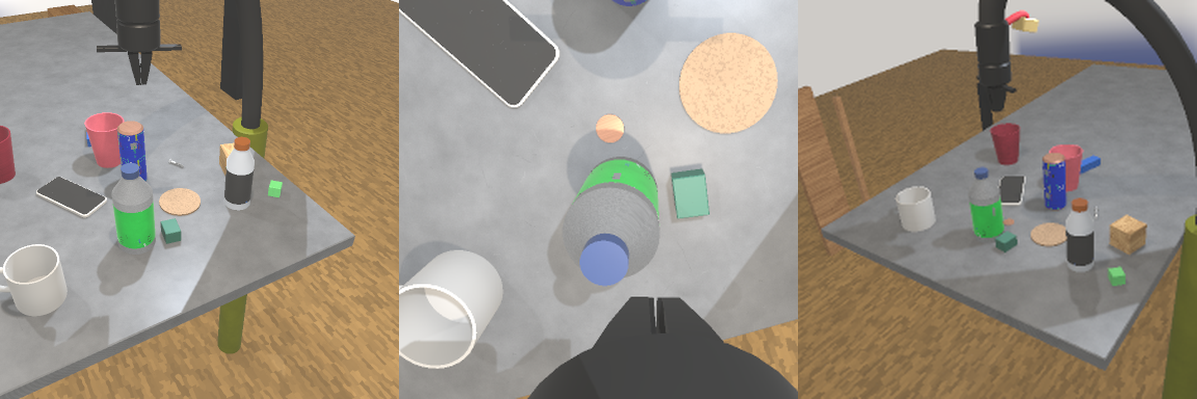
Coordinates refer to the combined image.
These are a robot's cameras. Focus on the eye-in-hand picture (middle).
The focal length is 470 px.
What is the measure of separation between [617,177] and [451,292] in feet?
0.582

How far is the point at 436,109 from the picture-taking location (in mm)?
442

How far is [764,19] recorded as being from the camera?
38.9cm

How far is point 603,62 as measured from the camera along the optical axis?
414 millimetres

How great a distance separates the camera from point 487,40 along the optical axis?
1.352ft

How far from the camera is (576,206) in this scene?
12.87 inches

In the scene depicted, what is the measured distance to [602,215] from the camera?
0.309 m

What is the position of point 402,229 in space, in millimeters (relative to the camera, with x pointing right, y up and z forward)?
(-195, -30, 480)

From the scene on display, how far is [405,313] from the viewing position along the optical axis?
455mm

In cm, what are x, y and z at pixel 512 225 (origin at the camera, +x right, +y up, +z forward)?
(-8.5, -2.6, 46.6)

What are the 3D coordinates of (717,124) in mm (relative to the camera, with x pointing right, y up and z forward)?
(107, 68, 413)

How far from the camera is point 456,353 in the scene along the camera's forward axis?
44.2 centimetres

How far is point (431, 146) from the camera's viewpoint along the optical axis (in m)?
0.453
